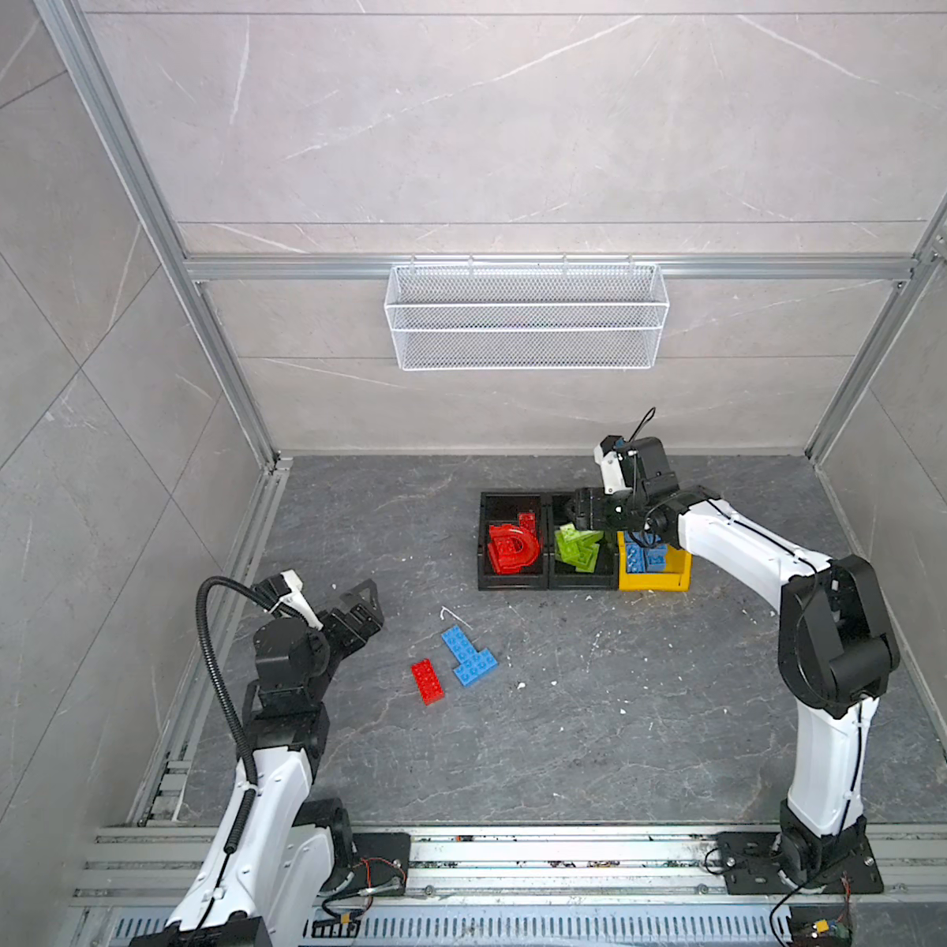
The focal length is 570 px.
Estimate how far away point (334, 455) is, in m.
1.23
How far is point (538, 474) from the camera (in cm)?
119.9
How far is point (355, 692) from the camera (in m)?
0.91
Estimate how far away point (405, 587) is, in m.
1.02
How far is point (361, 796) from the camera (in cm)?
80.7
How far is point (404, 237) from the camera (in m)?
0.91
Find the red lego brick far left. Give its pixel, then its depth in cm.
(428, 683), 89.4 cm
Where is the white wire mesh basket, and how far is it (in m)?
(592, 322), 0.903 m
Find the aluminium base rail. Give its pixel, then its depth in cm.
(513, 874), 75.0 cm
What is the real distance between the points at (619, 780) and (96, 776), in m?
0.72
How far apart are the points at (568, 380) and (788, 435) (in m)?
0.51
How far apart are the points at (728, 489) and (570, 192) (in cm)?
64.7
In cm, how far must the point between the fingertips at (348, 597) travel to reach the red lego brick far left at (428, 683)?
18.6
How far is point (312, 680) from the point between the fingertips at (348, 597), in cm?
17.9
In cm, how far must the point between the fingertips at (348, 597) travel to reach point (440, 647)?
18.7
